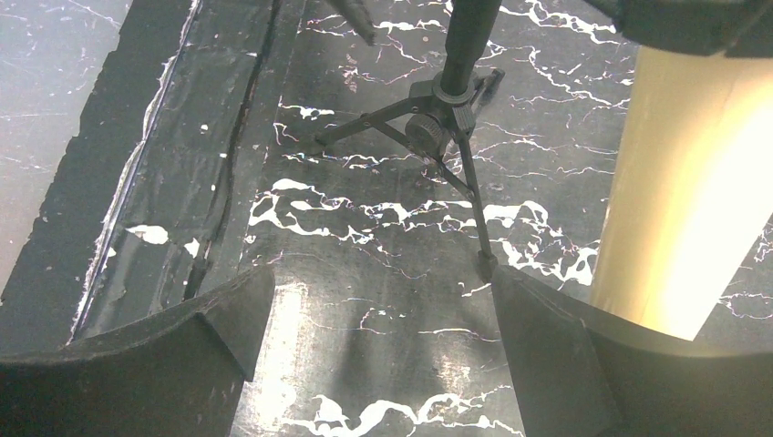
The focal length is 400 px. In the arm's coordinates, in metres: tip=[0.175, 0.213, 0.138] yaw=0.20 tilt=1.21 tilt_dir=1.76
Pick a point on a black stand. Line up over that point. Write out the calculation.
Black stand: at (441, 99)
Where the gripper would land: (373, 311)
Offset right in the image: about 0.035 m
Offset up in the image: about 0.108 m
Image right, in the arm's axes = (cos(yaw), sin(yaw)) = (cos(0.20), sin(0.20)) = (0.980, 0.199)
Image up, in the arm's axes = (-sin(yaw), cos(yaw)) = (-0.199, 0.980)
Move = offset right * image right + offset up * image up = 0.035 * (0.980, 0.199) + 0.108 * (-0.199, 0.980) = (0.013, 0.113) m
Target = tip + move = (0.175, 0.213) + (0.013, 0.113) = (0.188, 0.326) m
Distance to move = sqrt(0.013^2 + 0.113^2) = 0.114 m
Already lined up (within 0.02 m)? 0.114 >= 0.02, so no
